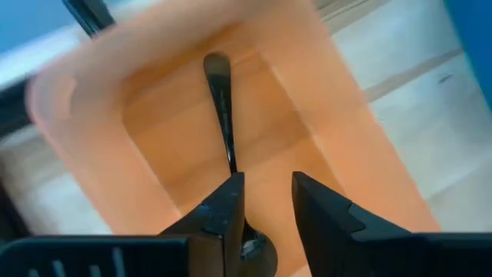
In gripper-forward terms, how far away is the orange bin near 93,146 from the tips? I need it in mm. In the pointing direction, the distance still to close between the jaws and the orange bin near 93,146 is 59 mm.
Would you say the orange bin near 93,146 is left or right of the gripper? Relative to the gripper, the orange bin near 93,146 is on the left.
